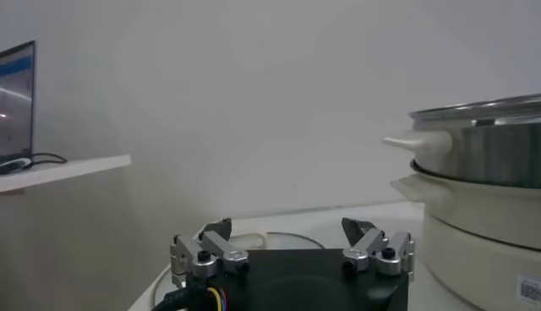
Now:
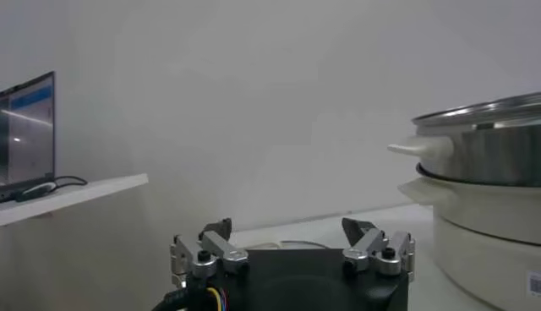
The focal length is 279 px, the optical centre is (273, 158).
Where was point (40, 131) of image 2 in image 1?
[18, 104]
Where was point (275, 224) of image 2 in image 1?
[262, 215]
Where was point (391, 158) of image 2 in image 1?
[384, 154]
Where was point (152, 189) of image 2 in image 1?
[137, 173]
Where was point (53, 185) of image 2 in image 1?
[28, 161]
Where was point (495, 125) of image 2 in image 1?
[496, 122]
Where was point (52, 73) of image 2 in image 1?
[33, 43]
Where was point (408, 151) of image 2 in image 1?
[404, 145]
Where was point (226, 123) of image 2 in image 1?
[218, 109]
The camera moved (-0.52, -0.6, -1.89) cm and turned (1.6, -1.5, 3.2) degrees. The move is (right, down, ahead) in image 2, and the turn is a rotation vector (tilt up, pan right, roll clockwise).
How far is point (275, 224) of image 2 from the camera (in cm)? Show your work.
In image 1: (262, 215)
Lens distortion: small
Without the rotation = (262, 215) rotated by (-1.6, 1.5, -3.2) degrees = (273, 223)
Shift in x = 273 − 275 = -2 px, too small to triangulate
Estimated depth ≈ 73.9 cm
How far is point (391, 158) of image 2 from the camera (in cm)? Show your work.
In image 1: (384, 154)
Lens distortion: small
Without the rotation = (384, 154) rotated by (-1.6, 1.5, -3.2) degrees = (392, 155)
Shift in y = 155 − 158 = -3 px, too small to triangulate
Estimated depth ≈ 68.3 cm
